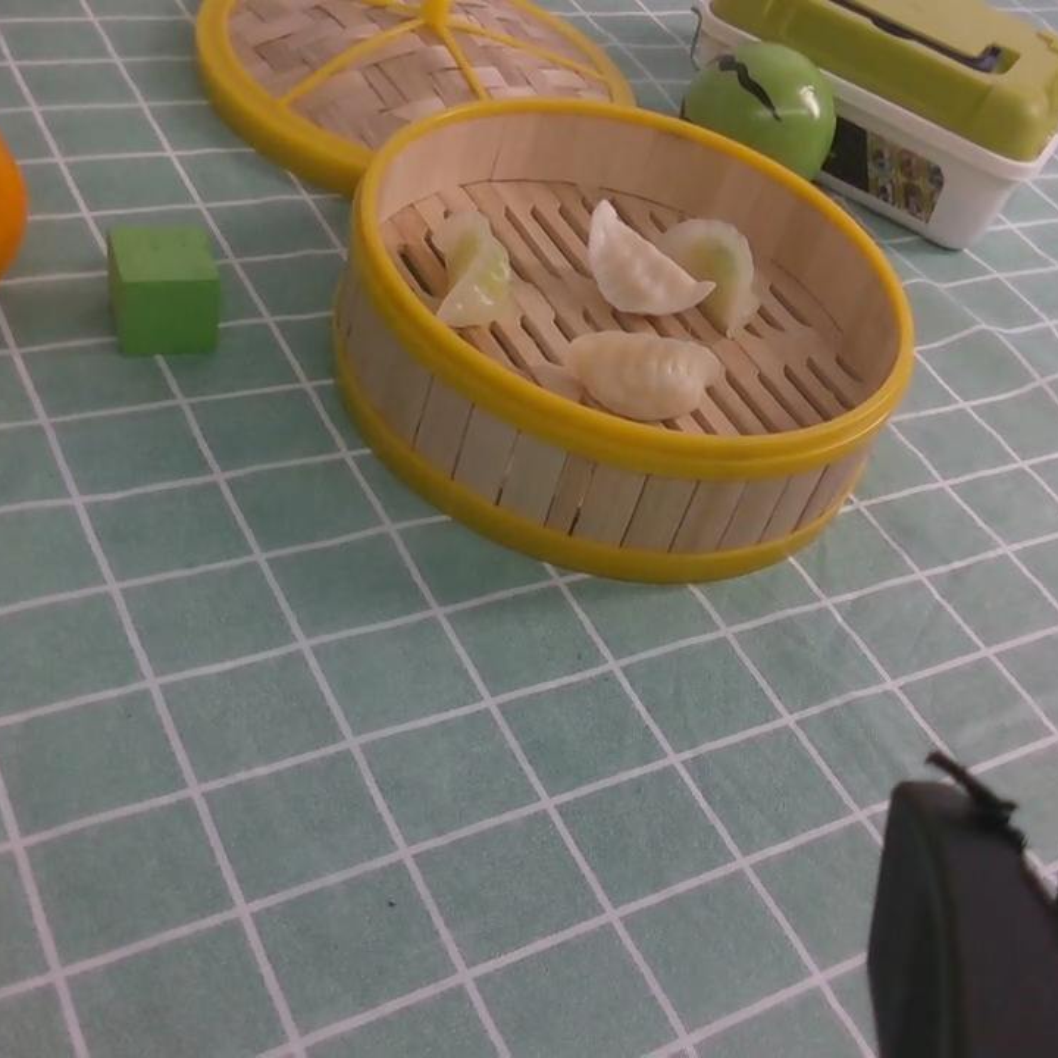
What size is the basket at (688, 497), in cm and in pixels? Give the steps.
Real span ≈ 19.9 cm
Edge pixels: (351, 236), (870, 444)
Span in pixels = √((870 - 351)² + (444 - 236)²) = 559 px
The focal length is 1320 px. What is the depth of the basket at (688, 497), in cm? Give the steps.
Depth = focal length · real span / span in pixels = 1320 · 19.9 / 559 = 47.0 cm
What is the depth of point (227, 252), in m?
0.564
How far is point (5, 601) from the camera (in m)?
0.409
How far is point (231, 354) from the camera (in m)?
0.517
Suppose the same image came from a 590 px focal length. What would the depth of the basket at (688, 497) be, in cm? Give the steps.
Depth = focal length · real span / span in pixels = 590 · 19.9 / 559 = 21.0 cm
